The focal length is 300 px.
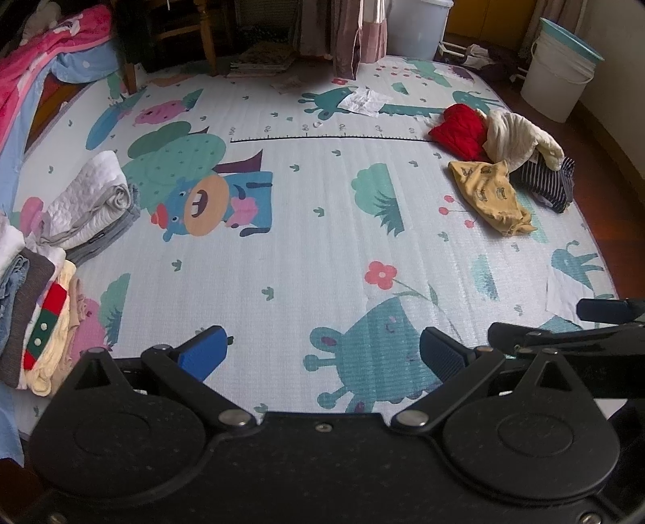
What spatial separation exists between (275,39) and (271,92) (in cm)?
46.4

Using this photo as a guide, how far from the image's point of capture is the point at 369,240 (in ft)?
1.841

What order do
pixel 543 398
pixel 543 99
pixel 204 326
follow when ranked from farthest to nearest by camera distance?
pixel 543 99 → pixel 204 326 → pixel 543 398

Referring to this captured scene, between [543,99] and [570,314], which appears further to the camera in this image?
[543,99]

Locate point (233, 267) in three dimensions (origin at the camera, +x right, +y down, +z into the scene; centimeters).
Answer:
(-16.3, 0.9, 52.1)

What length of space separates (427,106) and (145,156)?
0.872m

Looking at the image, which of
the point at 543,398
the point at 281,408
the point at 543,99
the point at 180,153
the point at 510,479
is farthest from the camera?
the point at 543,99

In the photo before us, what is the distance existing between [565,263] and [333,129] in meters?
0.691

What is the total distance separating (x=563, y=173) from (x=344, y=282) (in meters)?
0.701

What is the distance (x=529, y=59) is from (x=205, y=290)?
6.242ft

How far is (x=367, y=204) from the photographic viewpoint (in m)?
0.607

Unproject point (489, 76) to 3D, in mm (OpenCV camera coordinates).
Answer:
(795, -891, 1072)

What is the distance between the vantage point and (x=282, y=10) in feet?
3.177

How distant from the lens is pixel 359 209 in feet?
1.966

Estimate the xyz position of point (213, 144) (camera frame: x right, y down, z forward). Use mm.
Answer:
(-289, -304, 700)

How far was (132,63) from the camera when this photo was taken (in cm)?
78.2

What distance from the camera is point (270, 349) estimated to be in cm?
45.0

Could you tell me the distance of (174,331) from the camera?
0.454 m

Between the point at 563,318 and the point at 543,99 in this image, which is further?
the point at 543,99

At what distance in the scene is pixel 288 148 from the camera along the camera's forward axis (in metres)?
0.691

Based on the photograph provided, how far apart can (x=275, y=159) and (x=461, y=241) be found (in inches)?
17.89

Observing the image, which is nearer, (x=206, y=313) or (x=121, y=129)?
(x=206, y=313)

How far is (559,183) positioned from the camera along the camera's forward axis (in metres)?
0.612
